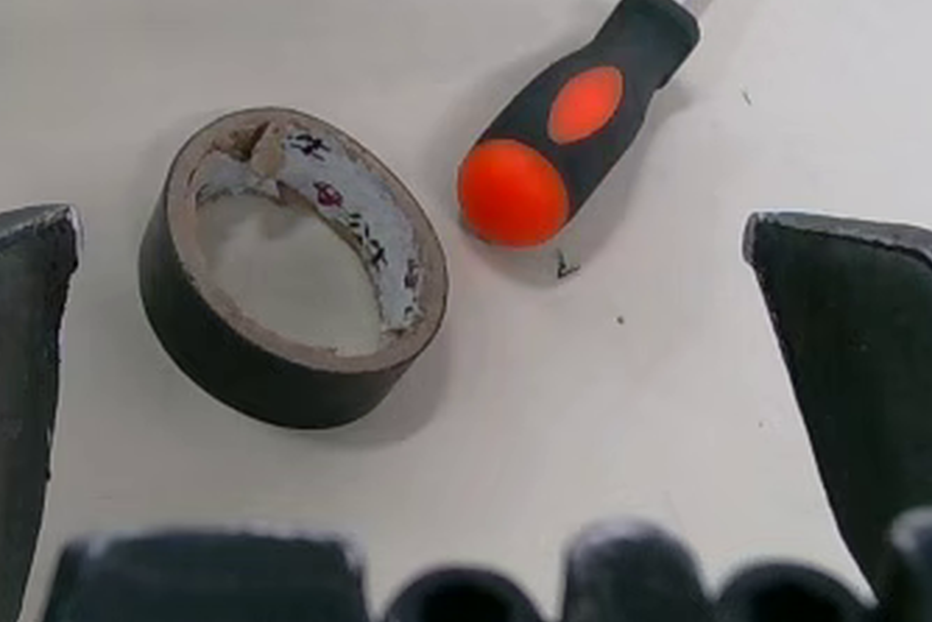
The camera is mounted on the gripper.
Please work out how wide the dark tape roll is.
About 5.1 cm across.

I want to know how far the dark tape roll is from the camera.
It's roughly 19.6 cm from the lens.

